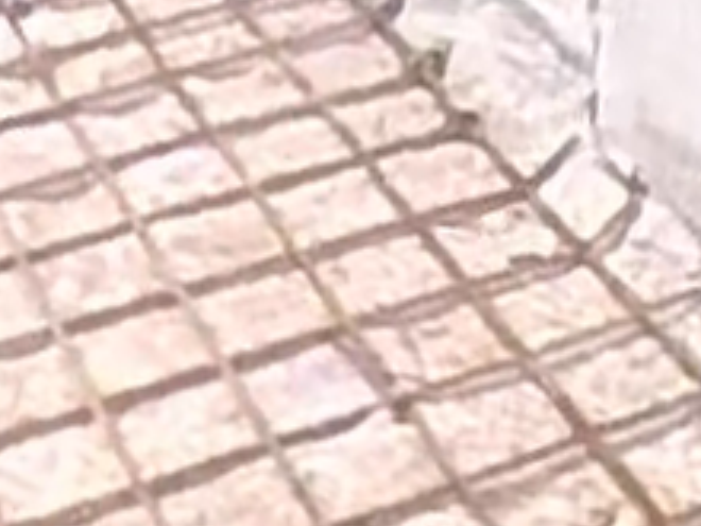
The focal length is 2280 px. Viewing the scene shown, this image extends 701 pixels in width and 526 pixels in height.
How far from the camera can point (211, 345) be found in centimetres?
94.9

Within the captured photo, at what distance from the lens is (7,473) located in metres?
0.89

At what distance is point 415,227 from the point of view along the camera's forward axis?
1009 mm

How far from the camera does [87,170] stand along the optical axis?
1.06 meters

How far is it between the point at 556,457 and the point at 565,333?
8.4 centimetres

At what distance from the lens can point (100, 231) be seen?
101.9 centimetres

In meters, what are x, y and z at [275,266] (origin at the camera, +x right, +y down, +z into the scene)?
(-0.033, 0.001, 0.992)

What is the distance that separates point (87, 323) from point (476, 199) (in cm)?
18.3

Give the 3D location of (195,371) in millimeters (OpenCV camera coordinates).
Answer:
(-63, 44, 935)

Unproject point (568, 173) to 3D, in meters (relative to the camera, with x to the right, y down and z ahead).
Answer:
(0.096, -0.039, 1.012)

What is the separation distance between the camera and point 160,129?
109.5cm

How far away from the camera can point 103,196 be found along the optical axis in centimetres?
104.2

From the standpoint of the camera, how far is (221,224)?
39.91 inches

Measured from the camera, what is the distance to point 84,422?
913mm

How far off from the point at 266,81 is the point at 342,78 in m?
0.04

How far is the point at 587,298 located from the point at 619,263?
0.069 ft
